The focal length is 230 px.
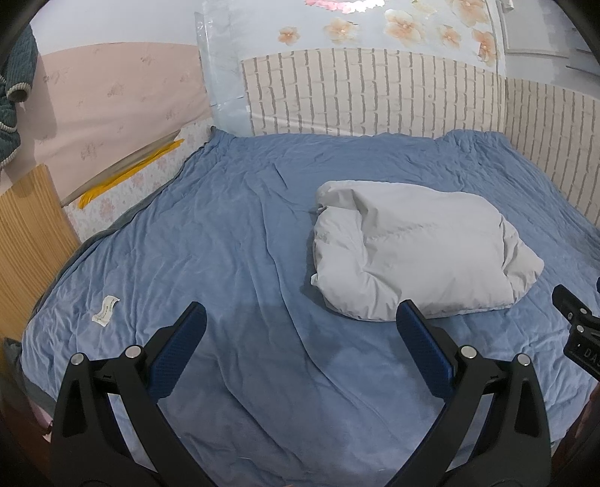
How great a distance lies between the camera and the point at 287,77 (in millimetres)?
1277

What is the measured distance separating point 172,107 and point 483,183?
48.88 inches

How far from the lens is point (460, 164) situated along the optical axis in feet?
2.067

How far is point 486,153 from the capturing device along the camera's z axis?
703 mm

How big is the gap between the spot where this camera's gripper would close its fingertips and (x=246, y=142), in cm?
106.7

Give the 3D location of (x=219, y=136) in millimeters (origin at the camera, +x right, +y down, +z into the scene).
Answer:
(-442, -602, 1178)

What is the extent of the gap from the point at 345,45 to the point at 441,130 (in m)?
0.877

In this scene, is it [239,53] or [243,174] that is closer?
[243,174]

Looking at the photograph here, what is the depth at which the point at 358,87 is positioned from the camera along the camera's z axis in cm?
124.9

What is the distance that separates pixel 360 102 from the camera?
51.64 inches

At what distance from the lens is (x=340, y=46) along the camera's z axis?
42.39 inches

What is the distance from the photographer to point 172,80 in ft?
2.487

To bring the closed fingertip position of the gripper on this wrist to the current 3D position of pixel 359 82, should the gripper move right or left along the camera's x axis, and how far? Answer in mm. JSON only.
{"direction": "right", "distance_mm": 407}

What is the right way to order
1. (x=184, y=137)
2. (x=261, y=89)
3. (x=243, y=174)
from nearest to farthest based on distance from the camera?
(x=243, y=174) < (x=184, y=137) < (x=261, y=89)

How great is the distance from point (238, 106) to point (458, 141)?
1.416 meters

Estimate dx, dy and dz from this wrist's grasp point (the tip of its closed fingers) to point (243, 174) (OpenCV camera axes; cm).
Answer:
(-16.4, -24.1, 54.7)

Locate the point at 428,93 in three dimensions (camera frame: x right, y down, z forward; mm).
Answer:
(899, -1017, 1162)

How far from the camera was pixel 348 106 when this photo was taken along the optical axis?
1342 mm

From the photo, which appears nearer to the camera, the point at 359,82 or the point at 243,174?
the point at 243,174

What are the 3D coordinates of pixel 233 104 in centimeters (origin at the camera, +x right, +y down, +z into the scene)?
(-45.7, -97.9, 140.9)

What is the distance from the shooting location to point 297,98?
1.365 meters

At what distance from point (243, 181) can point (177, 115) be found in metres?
0.624

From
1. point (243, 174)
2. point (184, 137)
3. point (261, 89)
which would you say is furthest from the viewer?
point (261, 89)

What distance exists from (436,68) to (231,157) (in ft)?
4.886

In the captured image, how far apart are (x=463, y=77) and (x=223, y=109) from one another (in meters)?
1.756
